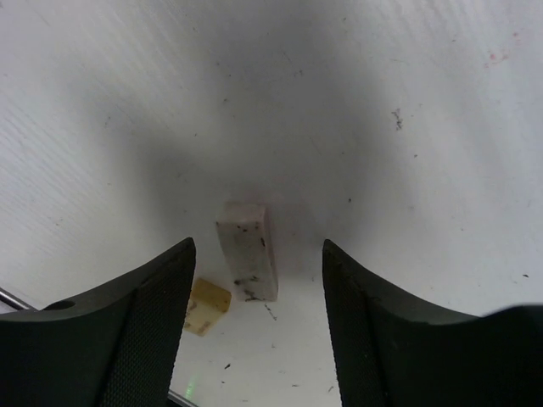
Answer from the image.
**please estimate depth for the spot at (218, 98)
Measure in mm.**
About 113 millimetres.

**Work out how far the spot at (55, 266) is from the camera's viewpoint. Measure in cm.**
About 18.6 centimetres.

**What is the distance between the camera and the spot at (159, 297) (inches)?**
About 3.9 inches.

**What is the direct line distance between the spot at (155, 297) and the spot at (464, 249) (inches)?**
About 5.0 inches.

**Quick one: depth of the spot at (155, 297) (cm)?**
About 9.6 centimetres.

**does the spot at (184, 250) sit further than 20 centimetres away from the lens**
Nope.

